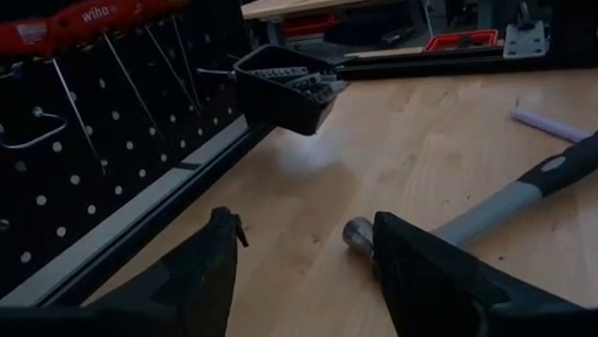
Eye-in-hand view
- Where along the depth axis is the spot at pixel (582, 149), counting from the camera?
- 31.9cm.
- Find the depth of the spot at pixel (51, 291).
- 30.2cm.
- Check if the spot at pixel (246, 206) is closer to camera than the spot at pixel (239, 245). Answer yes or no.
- No.
